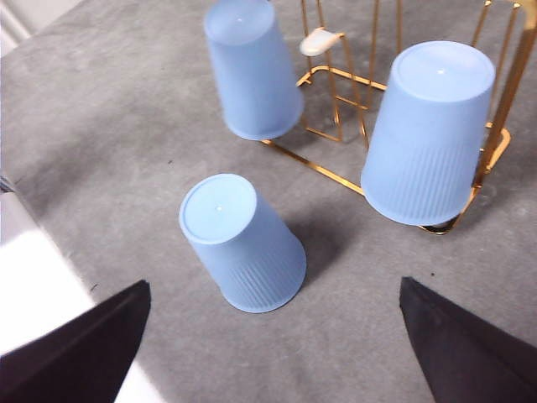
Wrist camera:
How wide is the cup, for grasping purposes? About 6.4 centimeters.
